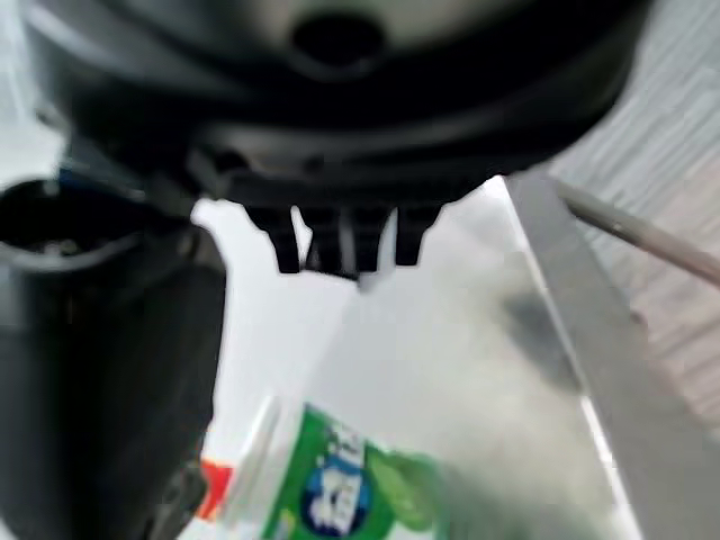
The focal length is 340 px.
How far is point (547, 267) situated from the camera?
0.138m

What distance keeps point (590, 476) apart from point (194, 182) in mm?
111

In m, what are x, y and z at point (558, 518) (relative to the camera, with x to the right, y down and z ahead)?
(0.051, 0.061, 0.087)

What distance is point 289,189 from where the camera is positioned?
6.9 centimetres

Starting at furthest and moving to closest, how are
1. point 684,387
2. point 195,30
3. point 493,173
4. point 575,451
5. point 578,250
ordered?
point 684,387
point 578,250
point 575,451
point 493,173
point 195,30

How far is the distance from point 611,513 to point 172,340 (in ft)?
0.331

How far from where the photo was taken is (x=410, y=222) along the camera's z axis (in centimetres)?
9.6

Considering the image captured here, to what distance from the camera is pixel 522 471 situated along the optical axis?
0.338 ft

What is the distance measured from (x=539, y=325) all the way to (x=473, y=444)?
0.053m

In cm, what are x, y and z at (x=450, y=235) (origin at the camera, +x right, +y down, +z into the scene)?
(7.0, -3.5, 25.8)

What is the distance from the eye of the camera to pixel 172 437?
66 millimetres

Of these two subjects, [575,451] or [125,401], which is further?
[575,451]

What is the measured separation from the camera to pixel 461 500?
124 mm

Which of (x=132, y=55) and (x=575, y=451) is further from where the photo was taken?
(x=575, y=451)

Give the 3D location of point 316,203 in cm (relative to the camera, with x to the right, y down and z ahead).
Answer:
(-0.9, -1.7, 7.5)

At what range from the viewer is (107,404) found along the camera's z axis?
5.3cm

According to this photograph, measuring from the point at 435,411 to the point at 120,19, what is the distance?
17.9 centimetres

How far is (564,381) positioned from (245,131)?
0.107m

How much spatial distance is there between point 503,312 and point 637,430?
0.065 m

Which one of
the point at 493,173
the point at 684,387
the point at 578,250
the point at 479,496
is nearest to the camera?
the point at 493,173

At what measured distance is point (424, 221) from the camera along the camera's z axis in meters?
0.096

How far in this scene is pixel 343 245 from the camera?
0.371 feet
